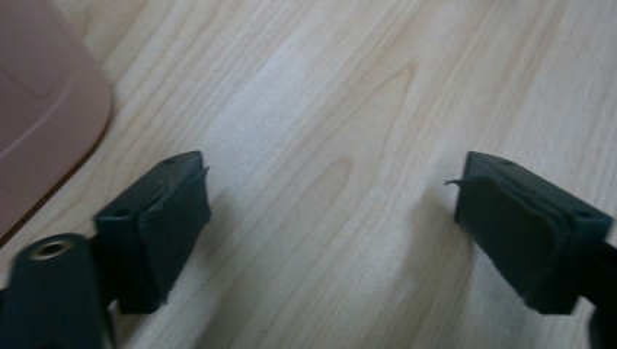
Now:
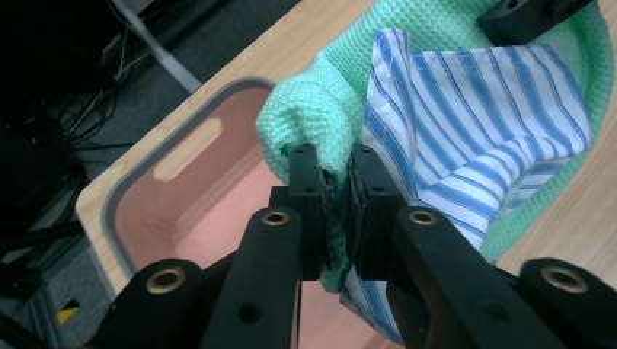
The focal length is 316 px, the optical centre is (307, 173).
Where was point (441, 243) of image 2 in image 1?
on the gripper
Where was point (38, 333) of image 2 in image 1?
out of view
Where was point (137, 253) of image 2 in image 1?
out of view
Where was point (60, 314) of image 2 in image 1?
out of view
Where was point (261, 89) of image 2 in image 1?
out of view
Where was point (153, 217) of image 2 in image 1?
out of view
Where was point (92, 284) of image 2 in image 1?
out of view
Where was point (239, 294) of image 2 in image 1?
on the gripper
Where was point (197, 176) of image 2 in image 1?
out of view
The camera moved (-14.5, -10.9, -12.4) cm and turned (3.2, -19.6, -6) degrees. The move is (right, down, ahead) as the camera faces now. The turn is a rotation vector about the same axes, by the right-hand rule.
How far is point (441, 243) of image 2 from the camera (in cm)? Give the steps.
Match in image 1: it moves with the camera, so can't triangulate
Estimated depth ≈ 6.4 cm
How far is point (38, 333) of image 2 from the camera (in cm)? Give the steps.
Match in image 1: out of view, so can't triangulate
Estimated depth ≈ 111.6 cm
